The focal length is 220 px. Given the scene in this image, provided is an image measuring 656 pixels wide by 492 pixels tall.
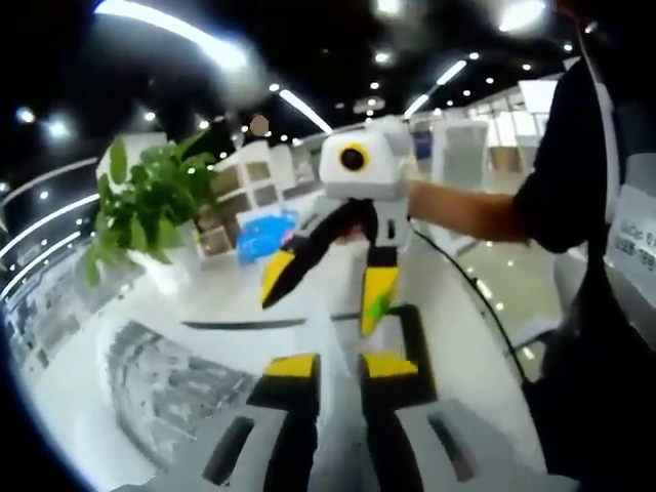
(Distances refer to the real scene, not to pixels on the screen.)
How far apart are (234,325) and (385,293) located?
180 mm

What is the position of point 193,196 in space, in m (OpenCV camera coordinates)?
(-0.286, -0.110, 0.356)

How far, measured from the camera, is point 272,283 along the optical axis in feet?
0.58

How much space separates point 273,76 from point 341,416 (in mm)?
3790

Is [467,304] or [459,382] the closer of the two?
[459,382]

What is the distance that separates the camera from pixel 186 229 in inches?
16.08

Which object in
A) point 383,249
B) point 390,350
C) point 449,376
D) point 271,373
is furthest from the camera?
point 383,249

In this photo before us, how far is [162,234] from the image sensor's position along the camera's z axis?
0.955 ft

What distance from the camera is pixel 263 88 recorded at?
2.69 meters

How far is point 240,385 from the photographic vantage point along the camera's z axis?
0.462 ft

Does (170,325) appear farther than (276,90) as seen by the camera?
No

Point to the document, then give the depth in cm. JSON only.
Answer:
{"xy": [175, 379], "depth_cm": 14.8}

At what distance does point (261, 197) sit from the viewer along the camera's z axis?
516 mm

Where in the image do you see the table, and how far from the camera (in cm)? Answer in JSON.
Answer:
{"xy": [326, 288], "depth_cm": 25.6}

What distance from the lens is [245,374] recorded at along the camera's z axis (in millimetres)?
152

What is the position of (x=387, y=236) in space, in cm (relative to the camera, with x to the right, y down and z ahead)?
(4.4, -1.3, 18.3)

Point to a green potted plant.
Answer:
[144,214]

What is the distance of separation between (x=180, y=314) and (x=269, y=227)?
0.23 metres

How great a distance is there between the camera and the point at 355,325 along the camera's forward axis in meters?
0.18

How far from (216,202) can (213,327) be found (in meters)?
0.35
